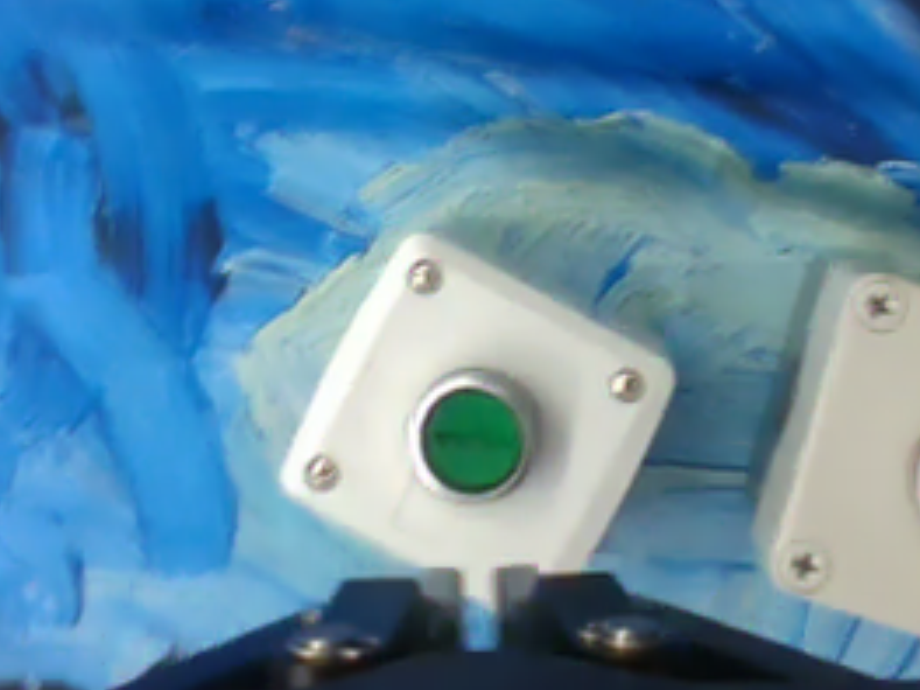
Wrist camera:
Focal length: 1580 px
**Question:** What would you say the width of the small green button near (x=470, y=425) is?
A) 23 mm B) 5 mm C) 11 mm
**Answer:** A) 23 mm

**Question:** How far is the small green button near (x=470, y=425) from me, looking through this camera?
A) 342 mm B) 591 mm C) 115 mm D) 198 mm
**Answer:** A) 342 mm

